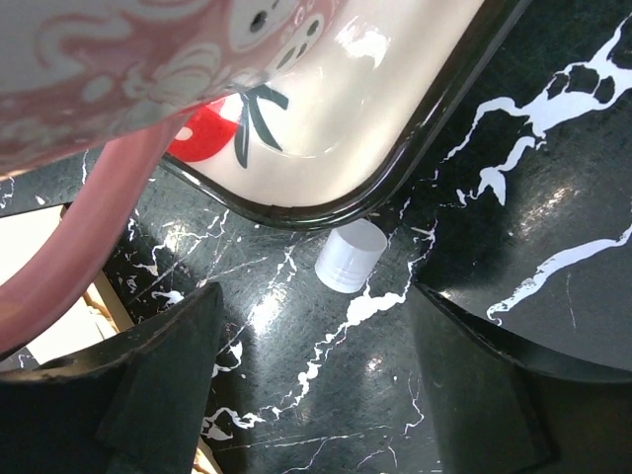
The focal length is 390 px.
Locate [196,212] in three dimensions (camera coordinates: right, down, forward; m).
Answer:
(-0.053, -0.012, 0.165)

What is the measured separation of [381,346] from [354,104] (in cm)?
10.4

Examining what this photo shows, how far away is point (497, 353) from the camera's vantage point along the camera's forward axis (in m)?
0.081

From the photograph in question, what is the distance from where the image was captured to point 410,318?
15.0cm

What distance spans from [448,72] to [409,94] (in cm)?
1.2

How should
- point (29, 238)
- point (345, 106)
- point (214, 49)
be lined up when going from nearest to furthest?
point (214, 49)
point (345, 106)
point (29, 238)

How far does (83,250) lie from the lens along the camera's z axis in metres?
0.095

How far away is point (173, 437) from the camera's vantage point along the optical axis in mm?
98

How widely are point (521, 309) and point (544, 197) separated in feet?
0.145

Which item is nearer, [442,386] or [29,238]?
[442,386]

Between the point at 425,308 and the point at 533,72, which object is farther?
the point at 425,308

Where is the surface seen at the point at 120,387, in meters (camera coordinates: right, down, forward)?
(-0.038, 0.028, 0.074)

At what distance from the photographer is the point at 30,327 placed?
0.282ft

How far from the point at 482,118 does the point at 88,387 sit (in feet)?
0.387

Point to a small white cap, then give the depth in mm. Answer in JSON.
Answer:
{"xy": [350, 256], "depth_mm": 132}

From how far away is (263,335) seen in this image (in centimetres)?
19.0

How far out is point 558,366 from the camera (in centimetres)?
7.1

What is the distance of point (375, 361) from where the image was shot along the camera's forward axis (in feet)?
0.577
